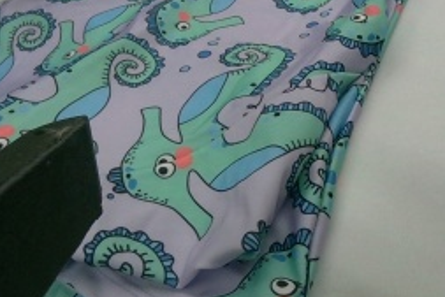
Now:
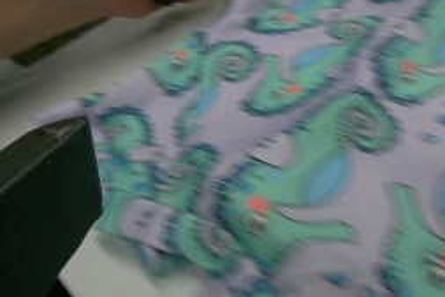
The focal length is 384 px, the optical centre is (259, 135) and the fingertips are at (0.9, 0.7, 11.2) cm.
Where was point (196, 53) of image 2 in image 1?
out of view
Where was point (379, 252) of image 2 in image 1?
[121, 159]
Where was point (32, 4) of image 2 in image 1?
out of view
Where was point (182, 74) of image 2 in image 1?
out of view
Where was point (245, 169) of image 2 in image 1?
[3, 107]
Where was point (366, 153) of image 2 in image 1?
[129, 87]
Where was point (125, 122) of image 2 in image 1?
out of view
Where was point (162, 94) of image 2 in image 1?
out of view
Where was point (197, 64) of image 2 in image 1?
out of view
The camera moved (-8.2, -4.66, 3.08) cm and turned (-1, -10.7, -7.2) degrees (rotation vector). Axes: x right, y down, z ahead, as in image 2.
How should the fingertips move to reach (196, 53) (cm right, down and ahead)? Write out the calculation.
Match in image 1: out of view, so can't triangulate
Estimated depth ≈ 26.6 cm
Right of the camera = (x - centre x) * depth / focal length = (196 - 259) * 26.6 / 384 = -4.4 cm
Down from the camera = (y - centre y) * depth / focal length = (53 - 135) * 26.6 / 384 = -5.7 cm
From the fingertips = (right, down, depth) - fingertips = (-4.4, -5.7, 26.6) - (0.9, 0.7, 11.2) = (-5.3, -6.4, 15.4) cm
Between the fingers? no
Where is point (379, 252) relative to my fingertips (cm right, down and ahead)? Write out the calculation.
Match in image 1: (121, 159)
Lens distortion: small
With the camera's turn undone = (121, 159) rotated by (1, 10.7, 7.2) degrees = (196, 139)
Shift in x = 196 - 379 = -183 px
Pixels from centre = 196 - 259 = -63 px
Depth = (focal length * move right - pixels from centre * move ahead) / shift = (384 * (-8.2) - (-63) * 3.08) / (-183) = (-3148.8 - (-194.04)) / (-183) = -2954.76 / (-183) = 16.1 cm
Right of the camera = (x - centre x) * depth / focal length = (379 - 259) * 16.1 / 384 = 5.0 cm
Down from the camera = (y - centre y) * depth / focal length = (252 - 135) * 16.1 / 384 = 4.9 cm
From the fingertips = (right, down, depth) - fingertips = (5.0, 4.9, 16.1) - (0.9, 0.7, 11.2) = (4.1, 4.2, 4.9) cm
Between the fingers? no
